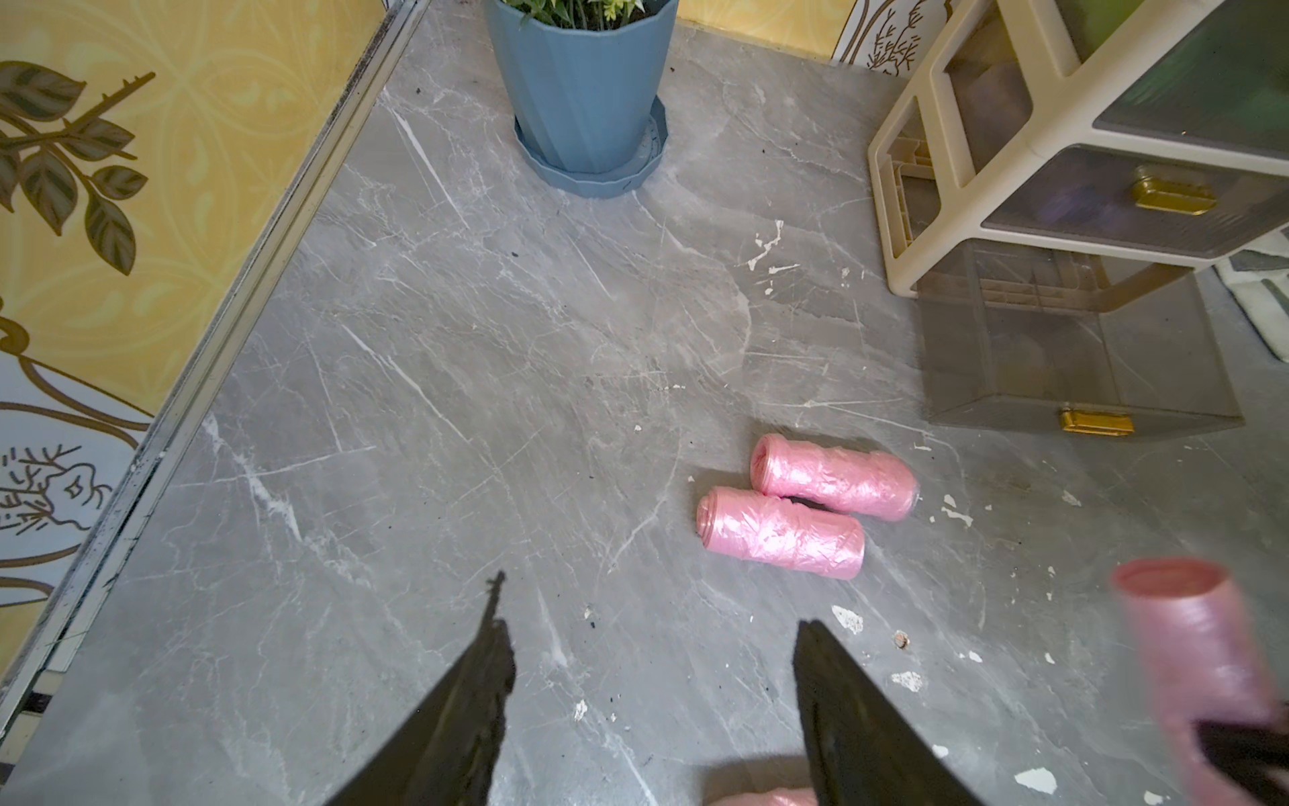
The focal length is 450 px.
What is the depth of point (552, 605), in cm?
27.6
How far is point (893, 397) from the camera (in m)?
0.353
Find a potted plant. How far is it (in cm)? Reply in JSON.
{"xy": [579, 52], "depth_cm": 27.4}
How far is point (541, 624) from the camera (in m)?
0.271
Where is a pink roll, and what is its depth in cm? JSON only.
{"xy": [758, 527], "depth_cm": 27.4}
